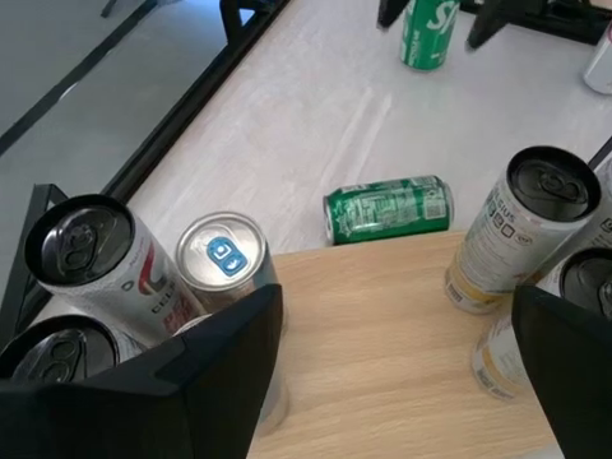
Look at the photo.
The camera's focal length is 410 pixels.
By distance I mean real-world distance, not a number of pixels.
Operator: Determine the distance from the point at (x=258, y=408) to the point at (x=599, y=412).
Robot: 2.6 in
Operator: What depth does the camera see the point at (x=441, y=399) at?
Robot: 12.3 in
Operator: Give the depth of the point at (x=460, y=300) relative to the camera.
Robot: 13.3 in
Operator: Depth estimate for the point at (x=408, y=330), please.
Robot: 13.5 in
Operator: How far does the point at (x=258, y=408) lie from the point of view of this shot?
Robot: 3.6 in
